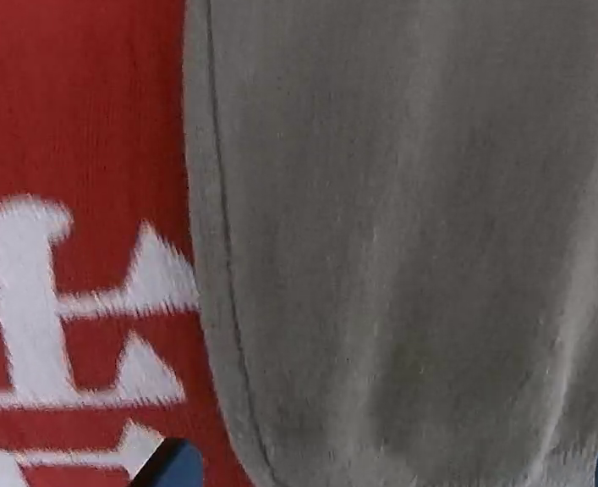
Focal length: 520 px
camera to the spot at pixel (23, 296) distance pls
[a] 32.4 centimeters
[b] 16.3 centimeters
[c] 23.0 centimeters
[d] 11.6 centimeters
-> d
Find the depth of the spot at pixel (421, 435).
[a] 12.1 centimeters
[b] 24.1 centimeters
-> a
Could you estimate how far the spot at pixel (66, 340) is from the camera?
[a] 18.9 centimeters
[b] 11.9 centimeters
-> b
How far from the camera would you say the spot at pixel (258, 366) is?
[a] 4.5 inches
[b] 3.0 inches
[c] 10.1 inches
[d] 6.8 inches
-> a
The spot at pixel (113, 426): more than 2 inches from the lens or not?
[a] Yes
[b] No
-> a
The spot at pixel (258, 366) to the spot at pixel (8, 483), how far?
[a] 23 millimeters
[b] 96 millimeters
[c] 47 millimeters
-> b
